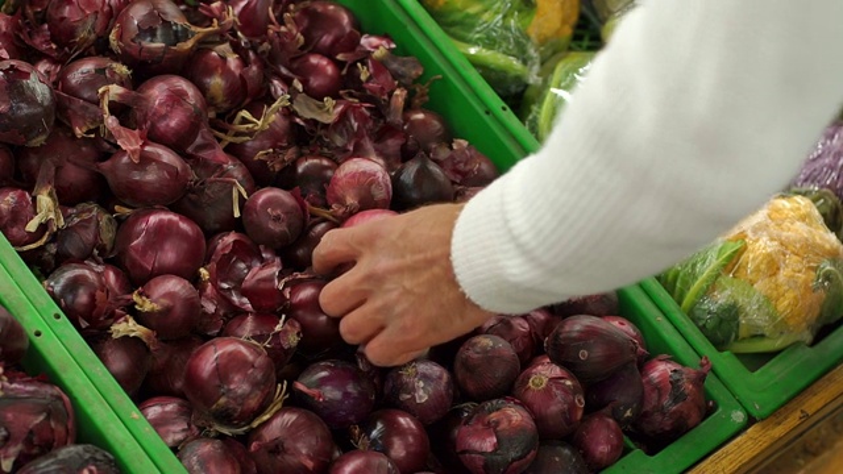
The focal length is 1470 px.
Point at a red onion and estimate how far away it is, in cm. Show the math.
Position in the image: (590, 348)
Edges: (545, 341), (644, 352)
Size in the image = √((644 - 545)² + (352 - 341)²) = 100 px
Actual size ≈ 7.0 cm
Depth = focal length · actual size / size in the image = 1470 · 7.0 / 100 = 102.9 cm
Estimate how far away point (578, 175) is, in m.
0.766
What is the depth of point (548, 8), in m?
1.363
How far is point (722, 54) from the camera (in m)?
0.720
